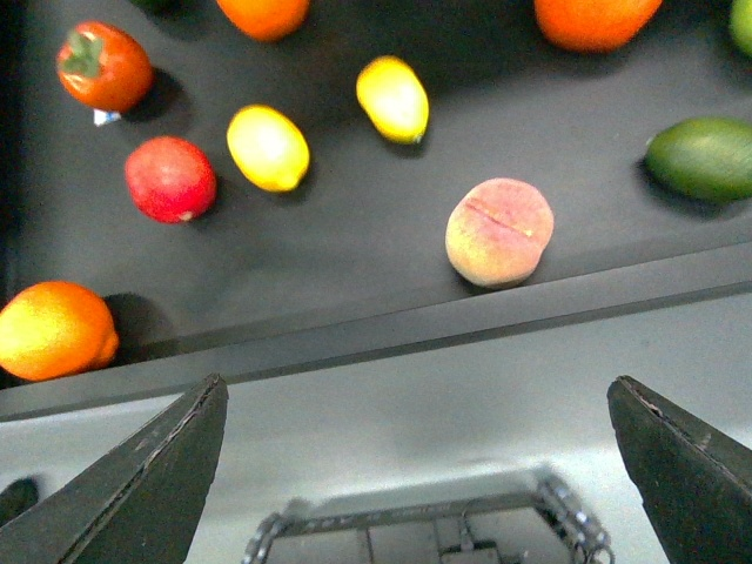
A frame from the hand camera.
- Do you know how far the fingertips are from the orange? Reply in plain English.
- roughly 426 millimeters
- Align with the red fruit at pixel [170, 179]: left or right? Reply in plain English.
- I'd say left.
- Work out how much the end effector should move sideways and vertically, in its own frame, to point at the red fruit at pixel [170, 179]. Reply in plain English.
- The gripper should go 191 millimeters left and 53 millimeters down.
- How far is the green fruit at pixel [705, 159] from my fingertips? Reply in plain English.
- approx 342 millimeters
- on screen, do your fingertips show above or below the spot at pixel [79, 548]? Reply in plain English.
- The fingertips appear above the spot at pixel [79, 548] in the frame.
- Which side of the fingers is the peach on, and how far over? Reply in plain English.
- Just about 81 millimeters right.
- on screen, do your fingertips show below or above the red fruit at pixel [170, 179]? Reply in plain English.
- The fingertips appear below the red fruit at pixel [170, 179] in the image.
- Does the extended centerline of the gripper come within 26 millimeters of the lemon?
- yes
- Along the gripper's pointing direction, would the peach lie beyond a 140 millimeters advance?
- yes
